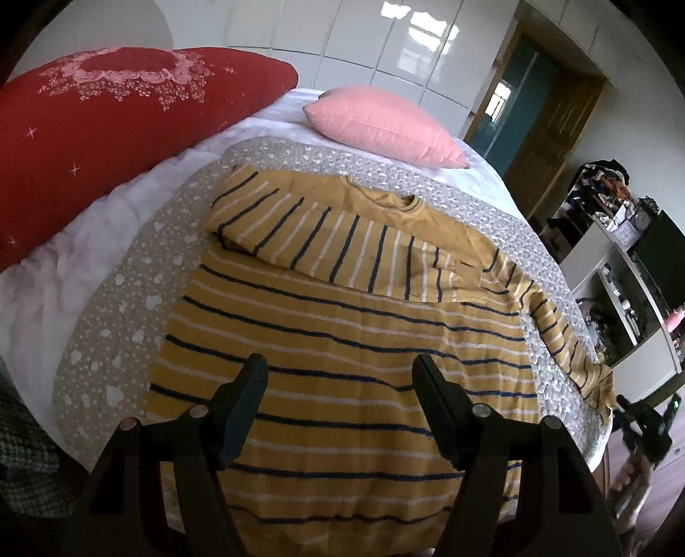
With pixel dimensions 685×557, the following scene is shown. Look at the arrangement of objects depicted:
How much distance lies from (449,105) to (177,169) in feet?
6.808

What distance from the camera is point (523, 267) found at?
1.436ft

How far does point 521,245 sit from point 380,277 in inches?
17.33

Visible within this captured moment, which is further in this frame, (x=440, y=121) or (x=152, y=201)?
(x=440, y=121)

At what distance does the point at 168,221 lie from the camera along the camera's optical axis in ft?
0.856

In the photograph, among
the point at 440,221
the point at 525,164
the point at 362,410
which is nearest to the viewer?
the point at 362,410

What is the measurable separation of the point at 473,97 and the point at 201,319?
231.3 centimetres

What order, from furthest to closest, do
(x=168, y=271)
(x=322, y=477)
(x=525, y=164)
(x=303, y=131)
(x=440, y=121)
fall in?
(x=525, y=164) > (x=440, y=121) > (x=303, y=131) > (x=168, y=271) > (x=322, y=477)

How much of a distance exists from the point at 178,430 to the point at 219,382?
116mm

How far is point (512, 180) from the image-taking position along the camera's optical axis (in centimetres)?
241.1

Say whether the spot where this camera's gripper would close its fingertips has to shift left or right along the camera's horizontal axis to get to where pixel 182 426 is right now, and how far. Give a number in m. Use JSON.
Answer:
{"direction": "left", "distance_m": 0.049}

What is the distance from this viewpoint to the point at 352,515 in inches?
5.30

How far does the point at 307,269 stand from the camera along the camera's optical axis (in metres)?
0.266

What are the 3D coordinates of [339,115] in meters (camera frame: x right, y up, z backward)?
(-0.001, 0.367, -0.473)

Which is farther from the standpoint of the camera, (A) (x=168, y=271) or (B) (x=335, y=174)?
(B) (x=335, y=174)

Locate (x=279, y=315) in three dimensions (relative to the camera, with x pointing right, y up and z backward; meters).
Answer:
(-0.053, -0.023, -0.227)

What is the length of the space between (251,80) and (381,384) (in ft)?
2.204

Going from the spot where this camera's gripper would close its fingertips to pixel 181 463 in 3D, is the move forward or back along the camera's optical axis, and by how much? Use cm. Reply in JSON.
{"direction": "back", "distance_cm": 8.1}

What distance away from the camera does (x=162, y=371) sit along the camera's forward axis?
15.8 cm

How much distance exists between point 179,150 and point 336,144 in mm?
354

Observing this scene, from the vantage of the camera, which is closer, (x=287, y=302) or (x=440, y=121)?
(x=287, y=302)

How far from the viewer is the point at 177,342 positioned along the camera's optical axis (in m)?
0.177

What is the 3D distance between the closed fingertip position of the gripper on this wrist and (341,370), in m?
0.082

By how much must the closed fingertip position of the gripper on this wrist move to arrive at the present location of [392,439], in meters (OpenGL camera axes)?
(0.040, -0.079, -0.043)

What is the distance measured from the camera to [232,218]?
257 millimetres

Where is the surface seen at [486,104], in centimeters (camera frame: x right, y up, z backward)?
(150.9, 189.6, -190.4)

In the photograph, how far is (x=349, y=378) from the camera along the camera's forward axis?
202 mm
